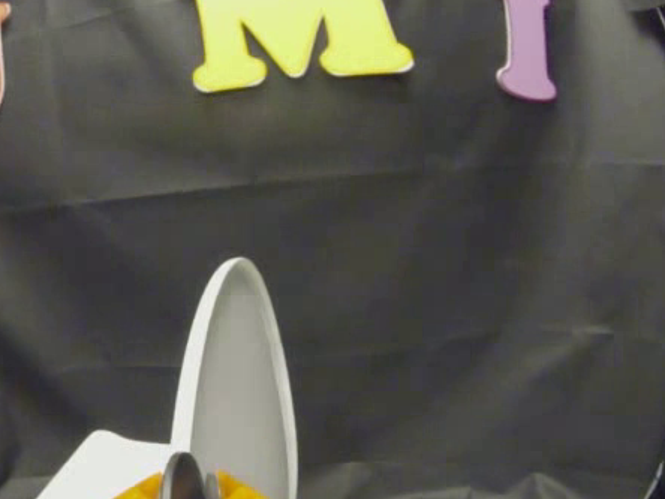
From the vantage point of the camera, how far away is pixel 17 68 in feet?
2.500

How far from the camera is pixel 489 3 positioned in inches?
33.14

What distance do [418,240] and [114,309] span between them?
2.096ft

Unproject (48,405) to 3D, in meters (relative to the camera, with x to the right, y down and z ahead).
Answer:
(-0.657, 0.426, 0.943)

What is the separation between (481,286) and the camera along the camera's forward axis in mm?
990

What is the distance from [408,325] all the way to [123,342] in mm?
603

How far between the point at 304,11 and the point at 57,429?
1209mm

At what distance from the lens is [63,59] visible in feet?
2.549

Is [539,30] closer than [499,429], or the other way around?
[539,30]

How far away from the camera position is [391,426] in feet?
3.448

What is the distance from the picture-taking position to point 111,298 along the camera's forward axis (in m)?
0.908

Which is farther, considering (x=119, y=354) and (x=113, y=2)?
(x=119, y=354)

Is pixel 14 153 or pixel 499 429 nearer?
pixel 14 153

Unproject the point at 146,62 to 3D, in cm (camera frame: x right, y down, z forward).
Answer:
(-32.5, -41.7, 80.3)

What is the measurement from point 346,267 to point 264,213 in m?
0.199

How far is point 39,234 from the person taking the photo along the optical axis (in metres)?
0.856

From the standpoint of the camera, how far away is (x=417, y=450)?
107.1 cm

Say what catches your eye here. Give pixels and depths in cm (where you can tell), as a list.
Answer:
- white tank (63, 493): 36.2 cm
- white toilet lid (238, 388)
